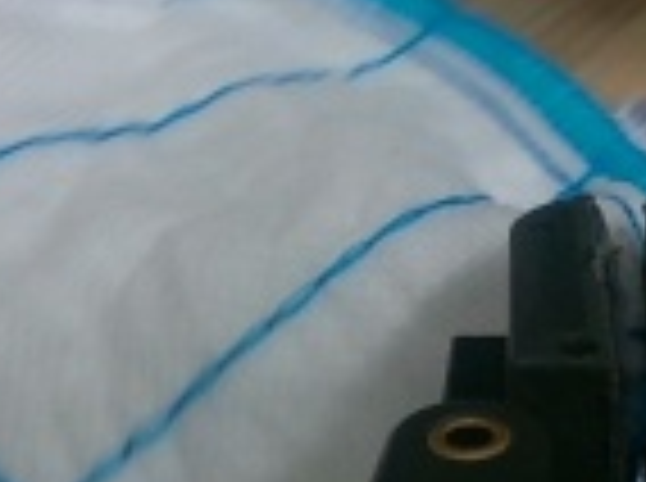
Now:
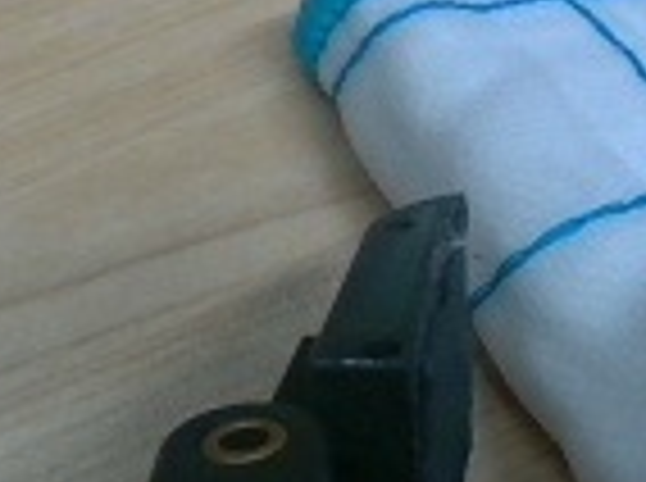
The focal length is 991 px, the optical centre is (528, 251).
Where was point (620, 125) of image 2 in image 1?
out of view
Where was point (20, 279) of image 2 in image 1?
out of view
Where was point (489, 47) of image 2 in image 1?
out of view
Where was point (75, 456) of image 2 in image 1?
out of view
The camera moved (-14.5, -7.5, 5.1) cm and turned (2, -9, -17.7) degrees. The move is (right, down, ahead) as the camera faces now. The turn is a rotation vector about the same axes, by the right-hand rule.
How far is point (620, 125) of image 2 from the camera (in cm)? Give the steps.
Match in image 1: out of view, so can't triangulate
Depth by eye ~ 12.0 cm
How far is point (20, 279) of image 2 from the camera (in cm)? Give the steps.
Match in image 1: out of view, so can't triangulate
Depth by eye ~ 11.0 cm
